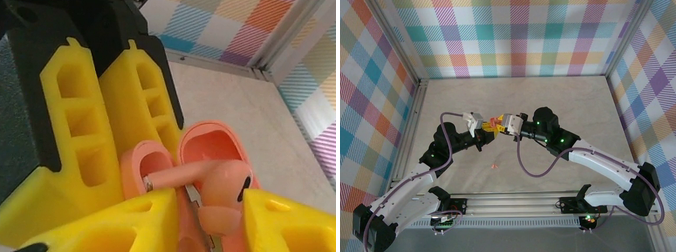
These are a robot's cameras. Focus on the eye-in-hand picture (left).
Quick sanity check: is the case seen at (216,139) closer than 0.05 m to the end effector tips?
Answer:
yes
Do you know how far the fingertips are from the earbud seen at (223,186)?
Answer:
roughly 9 mm
